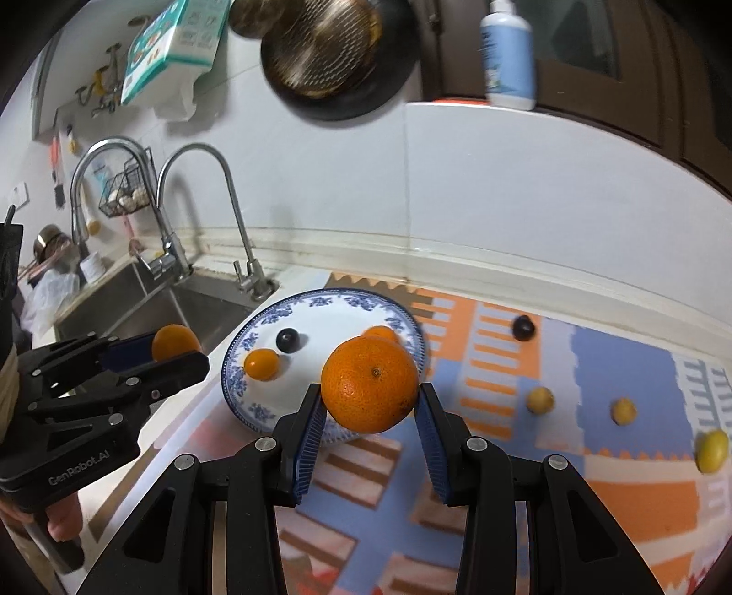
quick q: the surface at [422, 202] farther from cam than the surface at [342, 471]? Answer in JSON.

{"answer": true}

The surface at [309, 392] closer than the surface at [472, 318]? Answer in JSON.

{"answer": true}

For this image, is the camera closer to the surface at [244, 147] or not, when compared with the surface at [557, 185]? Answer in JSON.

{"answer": false}

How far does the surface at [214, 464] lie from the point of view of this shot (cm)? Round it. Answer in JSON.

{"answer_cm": 7}

